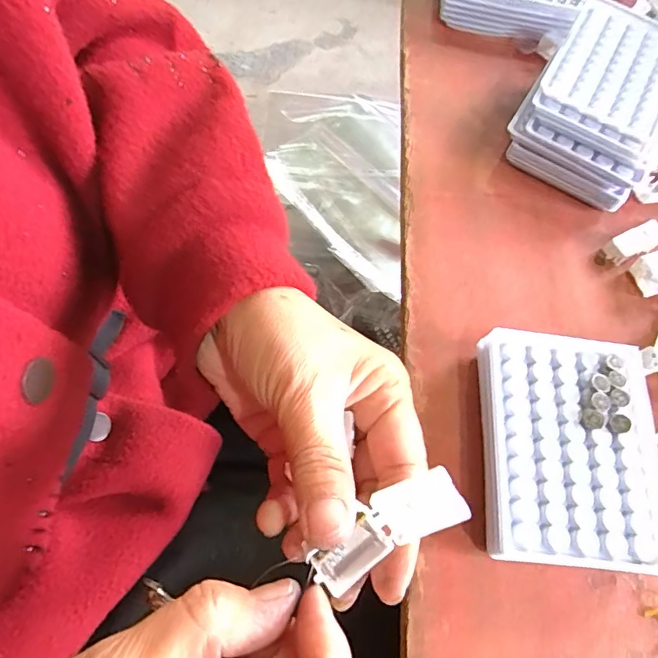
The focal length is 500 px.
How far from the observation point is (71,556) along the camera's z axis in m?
0.292

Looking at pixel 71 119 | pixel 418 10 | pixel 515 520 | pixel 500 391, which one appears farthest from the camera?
pixel 418 10

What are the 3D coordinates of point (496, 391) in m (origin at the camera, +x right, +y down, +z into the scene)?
(0.098, 0.037, 0.294)

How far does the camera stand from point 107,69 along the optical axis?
9.07 inches

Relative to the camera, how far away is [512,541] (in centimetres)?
25.6

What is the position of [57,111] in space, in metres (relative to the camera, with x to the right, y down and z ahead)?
(-0.108, -0.087, 0.200)

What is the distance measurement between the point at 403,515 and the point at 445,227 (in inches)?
9.74

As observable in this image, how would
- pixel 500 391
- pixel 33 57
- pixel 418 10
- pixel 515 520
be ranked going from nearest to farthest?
pixel 33 57 → pixel 515 520 → pixel 500 391 → pixel 418 10

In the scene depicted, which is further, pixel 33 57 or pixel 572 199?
pixel 572 199

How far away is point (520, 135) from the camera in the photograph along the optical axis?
0.381m

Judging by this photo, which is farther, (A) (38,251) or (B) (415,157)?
(B) (415,157)

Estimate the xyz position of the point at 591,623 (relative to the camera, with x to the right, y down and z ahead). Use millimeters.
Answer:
(141, 158, 266)

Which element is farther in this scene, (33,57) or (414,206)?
(414,206)

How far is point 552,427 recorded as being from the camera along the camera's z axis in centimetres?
28.5

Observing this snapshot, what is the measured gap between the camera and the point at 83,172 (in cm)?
22.6

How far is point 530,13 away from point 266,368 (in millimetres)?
440

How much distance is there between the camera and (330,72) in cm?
118.2

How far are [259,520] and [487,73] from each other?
1.444 feet

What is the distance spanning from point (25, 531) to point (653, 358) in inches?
14.79

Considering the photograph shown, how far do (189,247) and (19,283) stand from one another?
0.215 feet

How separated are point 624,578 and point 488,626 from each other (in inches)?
3.42

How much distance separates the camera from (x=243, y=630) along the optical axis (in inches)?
5.48

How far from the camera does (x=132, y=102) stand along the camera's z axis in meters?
0.226
